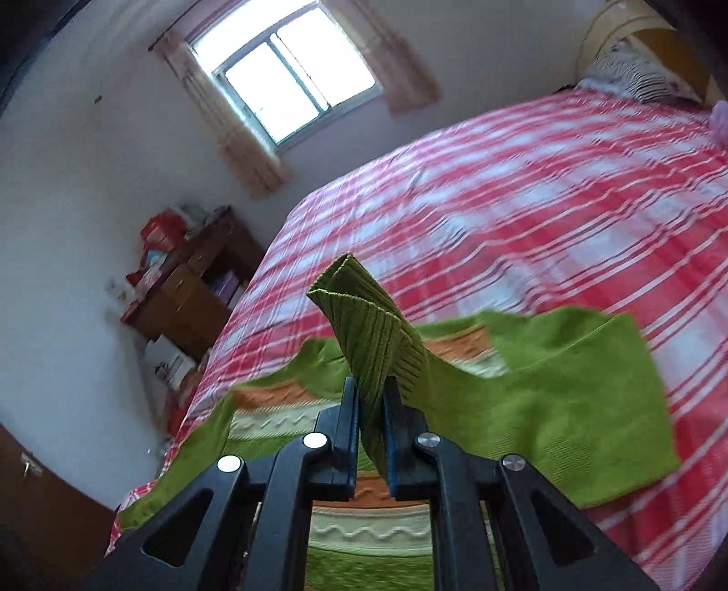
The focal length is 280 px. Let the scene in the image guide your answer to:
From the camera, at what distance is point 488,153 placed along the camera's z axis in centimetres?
57.3

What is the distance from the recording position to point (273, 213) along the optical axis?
2.111m

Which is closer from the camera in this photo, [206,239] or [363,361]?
[363,361]

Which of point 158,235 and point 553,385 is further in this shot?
point 158,235

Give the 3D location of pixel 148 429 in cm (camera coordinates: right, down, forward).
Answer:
(-144.2, 77.0, 130.8)

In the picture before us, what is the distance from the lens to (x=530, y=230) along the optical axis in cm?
31.8

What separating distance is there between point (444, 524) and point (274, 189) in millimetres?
2220

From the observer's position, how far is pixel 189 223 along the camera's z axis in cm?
193.1

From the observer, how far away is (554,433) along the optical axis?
15.0cm

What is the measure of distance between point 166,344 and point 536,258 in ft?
6.392

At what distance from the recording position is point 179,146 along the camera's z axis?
1.635m

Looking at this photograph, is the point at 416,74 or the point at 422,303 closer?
the point at 422,303

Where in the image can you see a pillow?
(637, 73)

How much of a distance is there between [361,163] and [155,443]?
2.463 meters

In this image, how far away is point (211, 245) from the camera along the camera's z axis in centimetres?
176.2

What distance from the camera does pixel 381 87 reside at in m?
1.441

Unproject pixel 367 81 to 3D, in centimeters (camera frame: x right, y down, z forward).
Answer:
(0.7, -166.0, 149.9)

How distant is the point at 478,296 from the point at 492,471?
25.7 centimetres
